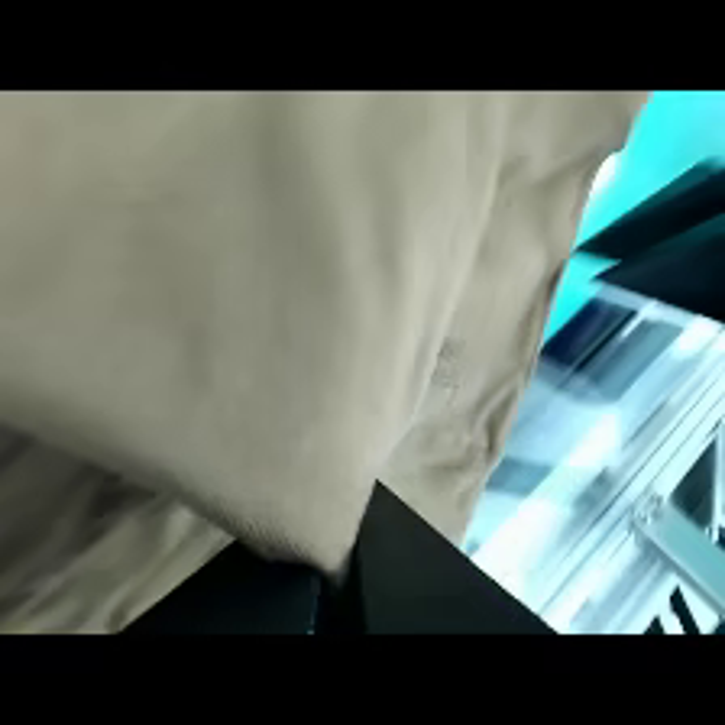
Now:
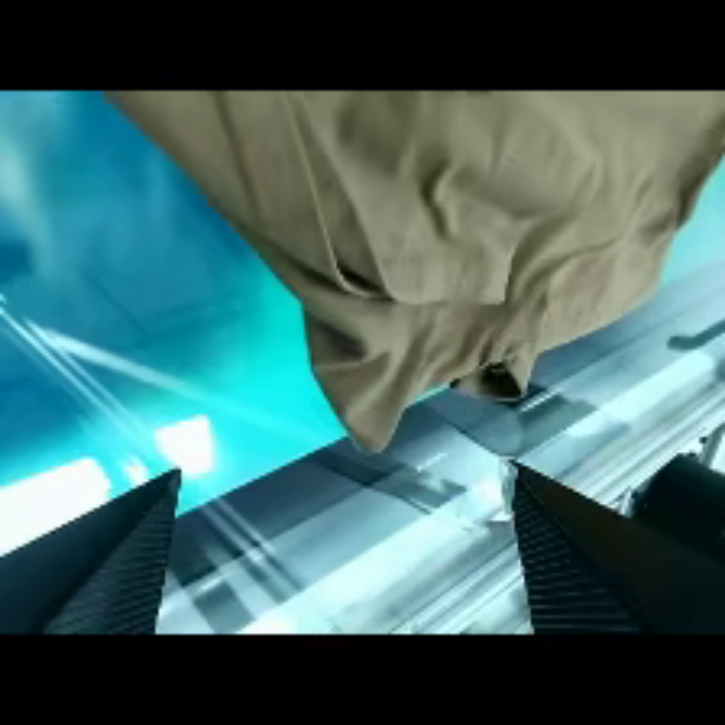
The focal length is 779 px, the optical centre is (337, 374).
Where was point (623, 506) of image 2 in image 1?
[719, 435]
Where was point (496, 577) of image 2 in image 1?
[590, 559]
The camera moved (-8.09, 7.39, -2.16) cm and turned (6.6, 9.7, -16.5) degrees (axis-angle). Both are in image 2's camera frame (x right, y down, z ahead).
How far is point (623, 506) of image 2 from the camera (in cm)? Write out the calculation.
In image 1: (719, 435)
Lens distortion: small
Corrected for the turn = (719, 435) rotated by (-6.6, -9.7, 16.5) degrees = (531, 603)
Parallax in y = 603 - 506 = 97 px
Pixels from centre = 603 - 374 = 229 px
Depth = (focal length * move down - pixels from centre * move ahead) / parallax = (779 * 7.39 - 229 * (-2.16)) / 97 = (5756.81 - (-494.64)) / 97 = 6251.45 / 97 = 64.4 cm
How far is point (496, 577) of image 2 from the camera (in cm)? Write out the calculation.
In image 1: (590, 559)
Lens distortion: small
Corrected for the turn = (590, 559) rotated by (-6.6, -9.7, 16.5) degrees = (384, 695)
Parallax in y = 695 - 577 = 118 px
Pixels from centre = 695 - 374 = 321 px
Depth = (focal length * move down - pixels from centre * move ahead) / parallax = (779 * 7.39 - 321 * (-2.16)) / 118 = (5756.81 - (-693.36)) / 118 = 6450.17 / 118 = 54.7 cm
